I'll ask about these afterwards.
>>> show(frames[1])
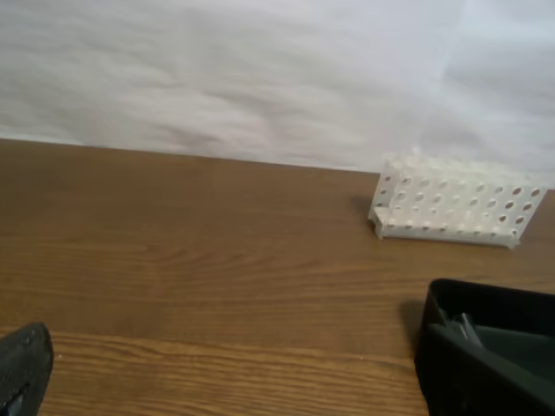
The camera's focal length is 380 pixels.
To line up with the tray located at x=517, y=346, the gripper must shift right.
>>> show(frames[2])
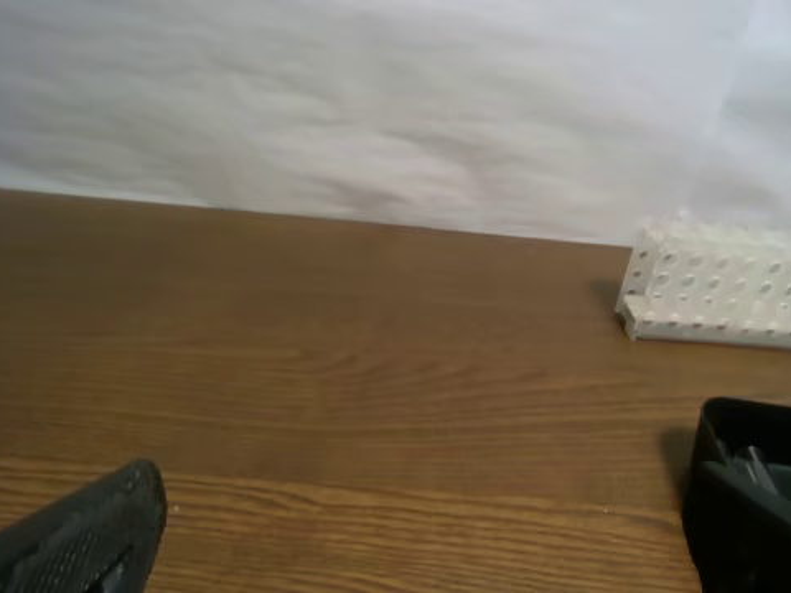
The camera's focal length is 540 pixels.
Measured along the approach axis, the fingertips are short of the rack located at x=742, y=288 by 35.3 cm.
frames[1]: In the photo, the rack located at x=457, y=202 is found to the right of the gripper.
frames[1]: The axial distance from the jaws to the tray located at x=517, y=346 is 18.5 cm.
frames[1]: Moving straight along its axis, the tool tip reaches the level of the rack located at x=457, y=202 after 35.2 cm.
